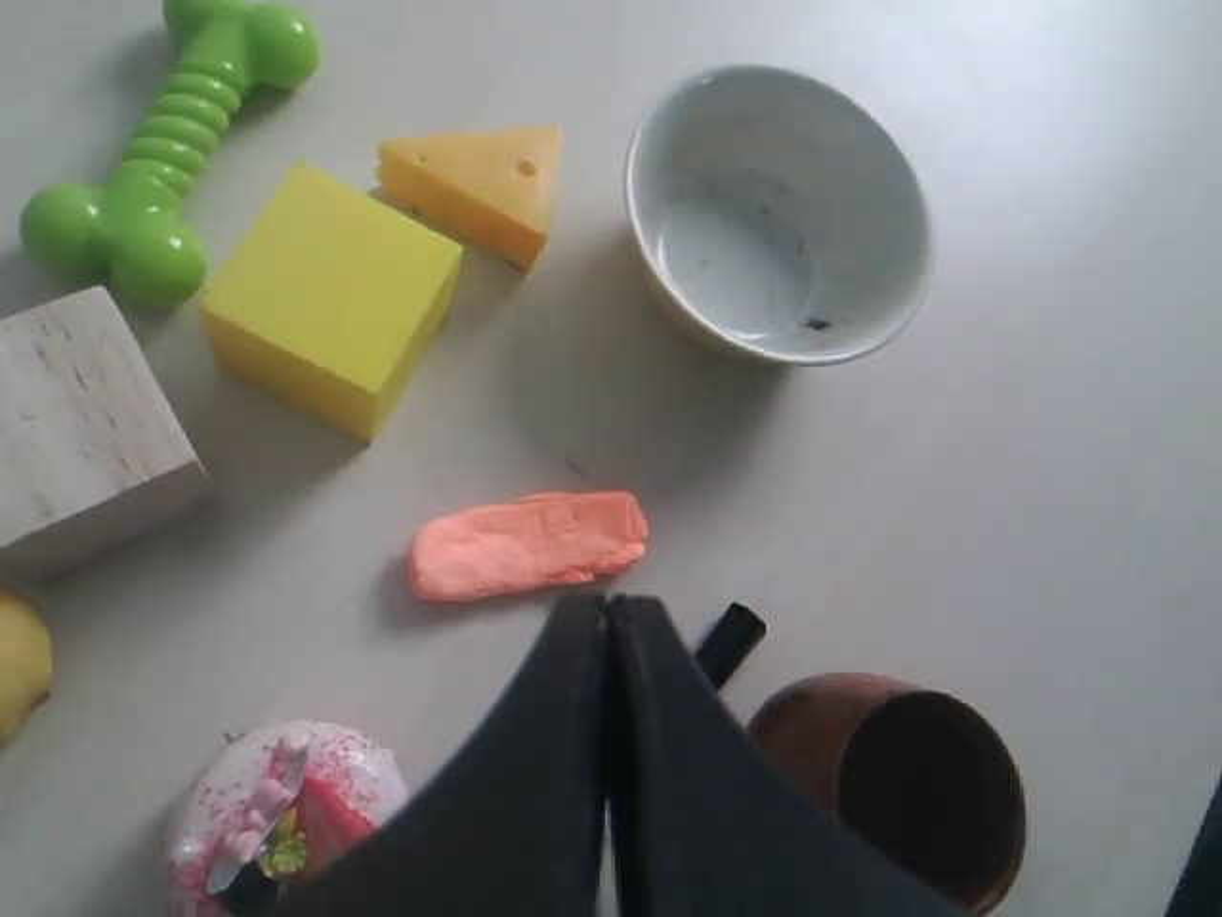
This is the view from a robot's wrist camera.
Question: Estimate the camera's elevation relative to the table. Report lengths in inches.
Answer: The camera is 13.4 inches above the table.

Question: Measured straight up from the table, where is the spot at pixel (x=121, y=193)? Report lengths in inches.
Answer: Relative to the table, the height of the spot at pixel (x=121, y=193) is 1.1 inches.

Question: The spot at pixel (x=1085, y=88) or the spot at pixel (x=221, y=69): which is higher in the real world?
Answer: Of the spot at pixel (x=1085, y=88) and the spot at pixel (x=221, y=69), the spot at pixel (x=221, y=69) is higher.

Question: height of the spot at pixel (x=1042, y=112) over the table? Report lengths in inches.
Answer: The spot at pixel (x=1042, y=112) is 0.0 inches above the table.

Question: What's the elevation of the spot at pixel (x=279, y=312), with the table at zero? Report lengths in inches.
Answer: Measured up from the table, the spot at pixel (x=279, y=312) is at 2.3 inches.

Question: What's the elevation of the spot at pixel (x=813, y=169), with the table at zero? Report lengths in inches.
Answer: Measured up from the table, the spot at pixel (x=813, y=169) is at 1.1 inches.

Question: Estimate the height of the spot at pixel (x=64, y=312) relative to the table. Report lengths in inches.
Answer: Relative to the table, the height of the spot at pixel (x=64, y=312) is 2.4 inches.

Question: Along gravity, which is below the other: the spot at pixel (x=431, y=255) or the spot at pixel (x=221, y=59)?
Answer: The one that's lower is the spot at pixel (x=221, y=59).

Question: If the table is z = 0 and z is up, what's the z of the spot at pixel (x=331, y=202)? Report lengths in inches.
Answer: The spot at pixel (x=331, y=202) is 2.3 inches above the table.

